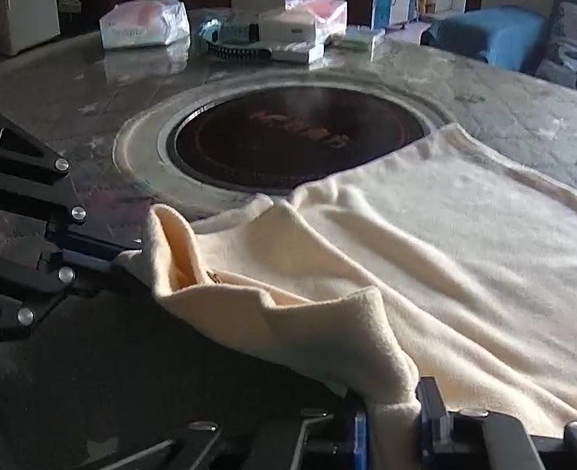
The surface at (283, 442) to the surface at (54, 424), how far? Around 0.171 meters.
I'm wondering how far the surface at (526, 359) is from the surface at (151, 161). Around 0.333 meters.
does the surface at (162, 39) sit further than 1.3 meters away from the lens No.
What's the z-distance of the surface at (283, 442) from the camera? Around 0.089 meters.
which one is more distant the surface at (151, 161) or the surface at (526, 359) The surface at (151, 161).
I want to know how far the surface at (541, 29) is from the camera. Around 1.677 meters.
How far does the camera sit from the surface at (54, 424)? Around 0.210 meters.
